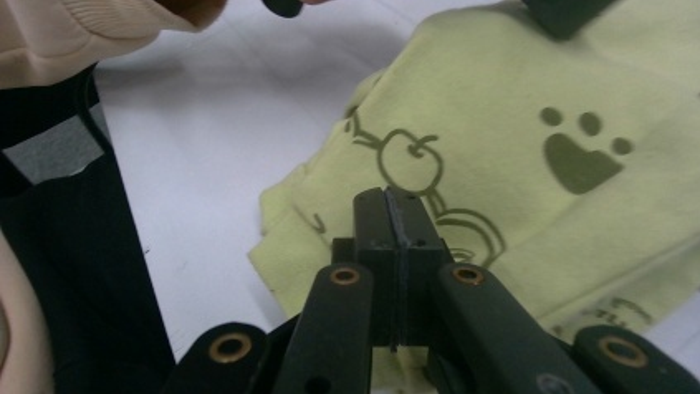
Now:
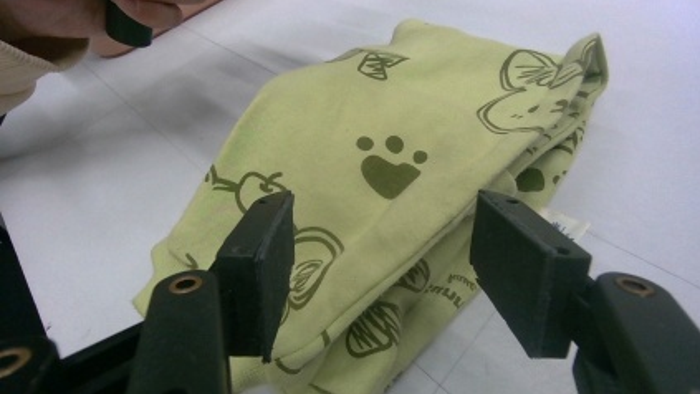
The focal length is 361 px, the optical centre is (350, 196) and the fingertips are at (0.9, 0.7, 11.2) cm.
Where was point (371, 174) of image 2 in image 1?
[555, 158]
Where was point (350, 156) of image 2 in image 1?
[529, 129]
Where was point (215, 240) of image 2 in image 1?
[349, 204]
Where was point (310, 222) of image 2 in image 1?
[465, 203]
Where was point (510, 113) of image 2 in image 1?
out of view
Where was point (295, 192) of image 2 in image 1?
[452, 163]
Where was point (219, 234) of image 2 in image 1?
[352, 196]
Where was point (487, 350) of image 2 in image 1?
out of view
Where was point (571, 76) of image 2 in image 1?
out of view
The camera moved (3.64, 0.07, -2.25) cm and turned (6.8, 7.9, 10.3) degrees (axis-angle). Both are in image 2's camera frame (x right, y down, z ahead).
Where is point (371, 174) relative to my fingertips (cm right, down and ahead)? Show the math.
Same point in image 1: (555, 158)
Lens distortion: small
Without the rotation = (555, 158) rotated by (-6.8, -7.9, -10.3) degrees = (487, 173)
Disparity in x = 487 - 371 = 116 px
Pixels from centre = 487 - 350 = 137 px
Depth = (focal length * move right - pixels from centre * move ahead) / disparity = (361 * 3.64 - 137 * (-2.25)) / 116 = (1314.04 - (-308.25)) / 116 = 1622.29 / 116 = 14.0 cm
Right of the camera = (x - centre x) * depth / focal length = (371 - 350) * 14.0 / 361 = 0.8 cm
Down from the camera = (y - centre y) * depth / focal length = (174 - 196) * 14.0 / 361 = -0.9 cm
From the fingertips = (right, down, depth) - fingertips = (0.8, -0.9, 14.0) - (0.9, 0.7, 11.2) = (-0.1, -1.6, 2.8) cm
Would closing now pinch that exact spot? no
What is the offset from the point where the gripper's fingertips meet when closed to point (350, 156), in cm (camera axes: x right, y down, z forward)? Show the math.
Same point in image 1: (529, 129)
Lens distortion: small
Without the rotation = (529, 129) rotated by (-6.8, -7.9, -10.3) degrees = (458, 150)
Disparity in x = 458 - 350 = 108 px
Pixels from centre = 458 - 350 = 108 px
Depth = (focal length * move right - pixels from centre * move ahead) / disparity = (361 * 3.64 - 108 * (-2.25)) / 108 = (1314.04 - (-243)) / 108 = 1557.04 / 108 = 14.4 cm
Right of the camera = (x - centre x) * depth / focal length = (350 - 350) * 14.4 / 361 = 0.0 cm
Down from the camera = (y - centre y) * depth / focal length = (156 - 196) * 14.4 / 361 = -1.6 cm
From the fingertips = (right, down, depth) - fingertips = (0.0, -1.6, 14.4) - (0.9, 0.7, 11.2) = (-0.9, -2.3, 3.2) cm
Would closing now pinch that exact spot? no
